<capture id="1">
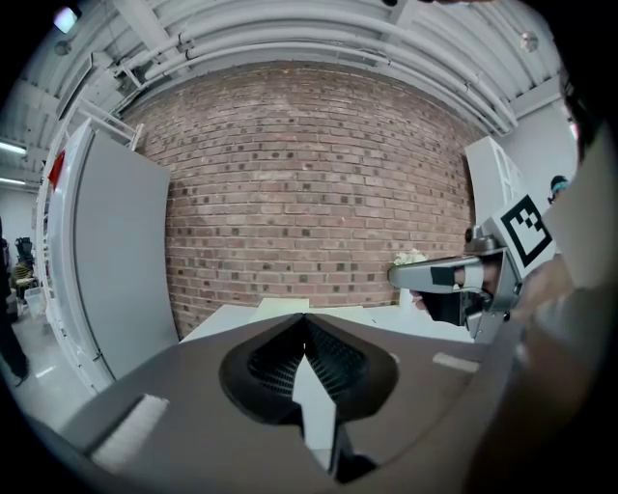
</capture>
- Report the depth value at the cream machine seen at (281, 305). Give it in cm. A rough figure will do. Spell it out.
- seventy-two centimetres
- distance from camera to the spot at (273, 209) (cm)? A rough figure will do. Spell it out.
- seventy-two centimetres
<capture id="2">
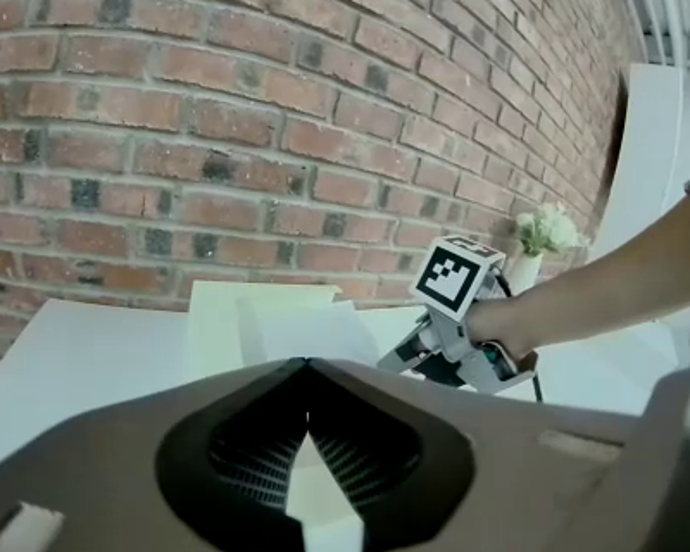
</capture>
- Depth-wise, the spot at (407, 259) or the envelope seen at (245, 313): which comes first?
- the envelope seen at (245, 313)
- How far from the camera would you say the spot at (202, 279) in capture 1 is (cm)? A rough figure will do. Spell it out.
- seventy-one centimetres
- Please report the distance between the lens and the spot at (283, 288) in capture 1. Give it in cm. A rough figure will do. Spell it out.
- seventy-four centimetres
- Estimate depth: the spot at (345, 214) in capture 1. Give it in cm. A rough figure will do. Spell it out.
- seventy-four centimetres
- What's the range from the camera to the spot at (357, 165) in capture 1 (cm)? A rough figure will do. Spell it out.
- seventy-three centimetres
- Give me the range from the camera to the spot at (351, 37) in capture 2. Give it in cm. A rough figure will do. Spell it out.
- twenty-seven centimetres
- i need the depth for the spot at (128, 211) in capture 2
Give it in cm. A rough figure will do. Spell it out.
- twenty-six centimetres
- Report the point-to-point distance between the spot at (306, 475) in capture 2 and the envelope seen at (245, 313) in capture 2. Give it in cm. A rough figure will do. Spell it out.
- twenty-two centimetres
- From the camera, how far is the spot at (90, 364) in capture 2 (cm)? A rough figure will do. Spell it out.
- twenty-two centimetres
